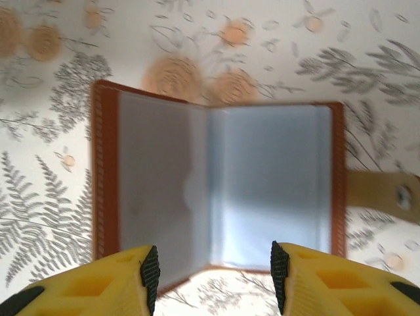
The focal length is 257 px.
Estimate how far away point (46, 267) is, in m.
0.188
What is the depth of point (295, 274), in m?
0.070
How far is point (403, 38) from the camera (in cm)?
14.7
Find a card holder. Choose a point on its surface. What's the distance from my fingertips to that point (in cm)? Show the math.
Where the fingertips would meet: pixel (215, 255), depth ≈ 9.3 cm
Card holder: pixel (216, 191), depth ≈ 16.6 cm
Forward = object depth - fingertip depth = 16.6 - 9.3 = 7.3 cm
Right of the fingertips ≈ 0.2 cm
Down from the fingertips ≈ -1.4 cm
Straight-line distance = √(forward² + right² + down²) = √(7.3² + 0.2² + (-1.4)²) = 7.4 cm
